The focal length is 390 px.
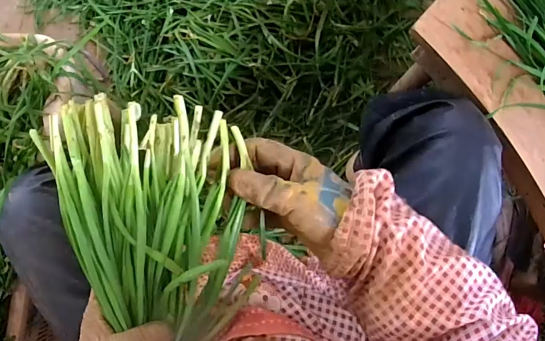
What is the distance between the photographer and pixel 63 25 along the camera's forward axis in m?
0.83

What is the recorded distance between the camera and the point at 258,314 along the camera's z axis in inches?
11.84

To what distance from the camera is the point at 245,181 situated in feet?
0.96

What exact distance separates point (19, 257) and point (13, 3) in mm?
907

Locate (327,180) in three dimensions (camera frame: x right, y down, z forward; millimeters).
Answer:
(43, 7, 299)

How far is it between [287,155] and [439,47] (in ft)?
0.81

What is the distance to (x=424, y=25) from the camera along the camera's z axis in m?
0.41

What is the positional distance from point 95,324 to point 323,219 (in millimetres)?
215

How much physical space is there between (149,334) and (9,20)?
1.02 metres

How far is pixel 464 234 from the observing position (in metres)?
0.34

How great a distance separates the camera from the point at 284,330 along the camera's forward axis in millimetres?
291

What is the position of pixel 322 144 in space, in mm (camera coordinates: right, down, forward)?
(105, -53, 793)

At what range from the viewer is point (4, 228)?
339 mm

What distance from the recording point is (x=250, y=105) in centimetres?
77.7

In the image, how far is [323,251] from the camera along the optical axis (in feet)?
0.98

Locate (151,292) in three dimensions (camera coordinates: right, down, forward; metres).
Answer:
(-0.094, 0.096, 0.281)
